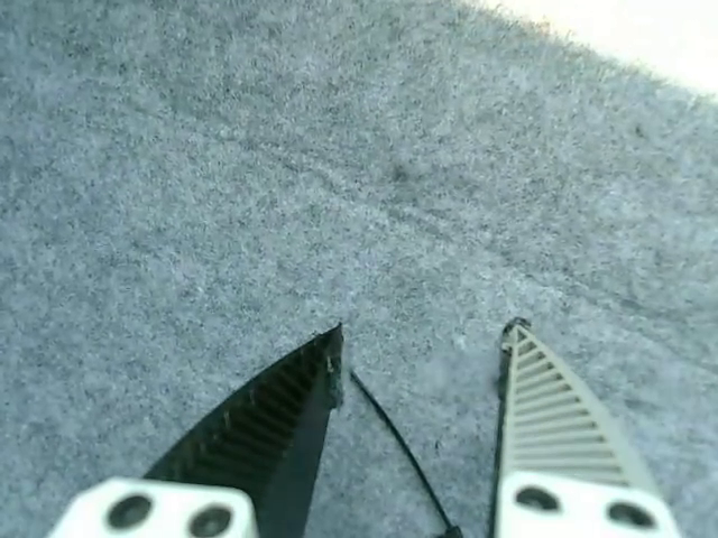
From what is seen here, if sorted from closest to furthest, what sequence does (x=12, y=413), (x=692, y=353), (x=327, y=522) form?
(x=692, y=353)
(x=327, y=522)
(x=12, y=413)

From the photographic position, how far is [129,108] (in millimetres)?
179

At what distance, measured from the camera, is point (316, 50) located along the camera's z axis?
0.164 m

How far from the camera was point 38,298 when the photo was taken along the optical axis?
0.187 m

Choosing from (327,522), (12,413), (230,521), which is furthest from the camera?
(12,413)

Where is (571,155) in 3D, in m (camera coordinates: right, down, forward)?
(0.062, -0.033, 0.147)

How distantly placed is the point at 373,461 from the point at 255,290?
0.219ft

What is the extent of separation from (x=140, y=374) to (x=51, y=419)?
0.041m

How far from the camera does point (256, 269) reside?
0.169 m

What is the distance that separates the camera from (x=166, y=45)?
17.5 centimetres

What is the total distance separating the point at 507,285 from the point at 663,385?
0.050 meters

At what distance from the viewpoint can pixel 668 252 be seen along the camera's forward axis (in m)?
0.142

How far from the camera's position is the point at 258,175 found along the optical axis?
0.553ft

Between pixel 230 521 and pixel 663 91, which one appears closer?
pixel 230 521

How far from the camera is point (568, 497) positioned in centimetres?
7.3

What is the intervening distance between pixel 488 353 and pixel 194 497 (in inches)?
3.93

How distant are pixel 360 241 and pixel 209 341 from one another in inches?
2.45

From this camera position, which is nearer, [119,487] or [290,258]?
[119,487]

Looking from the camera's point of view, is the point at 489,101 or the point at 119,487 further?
the point at 489,101

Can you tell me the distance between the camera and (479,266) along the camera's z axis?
0.153 metres

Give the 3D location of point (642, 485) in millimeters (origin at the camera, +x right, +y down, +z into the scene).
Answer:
(43, 33, 76)

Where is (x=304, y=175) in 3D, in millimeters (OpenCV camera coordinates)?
(-17, -30, 165)

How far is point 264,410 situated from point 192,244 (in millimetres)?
88
